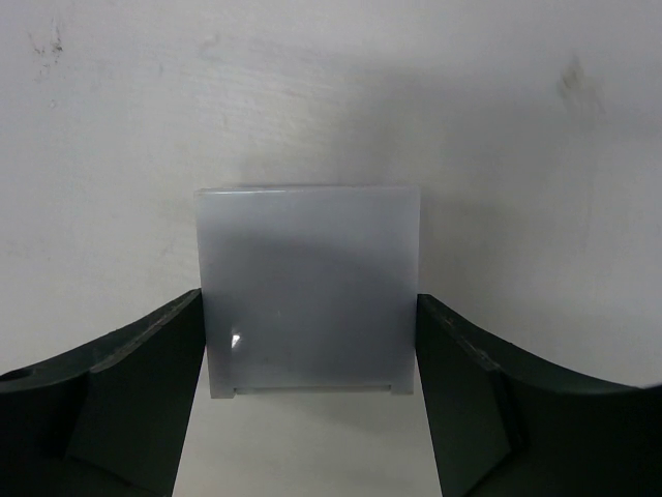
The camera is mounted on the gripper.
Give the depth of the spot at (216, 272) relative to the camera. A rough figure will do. 13 cm or so.
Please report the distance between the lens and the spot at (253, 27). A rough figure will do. About 15 cm from the camera.
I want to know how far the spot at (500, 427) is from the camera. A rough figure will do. About 7 cm.
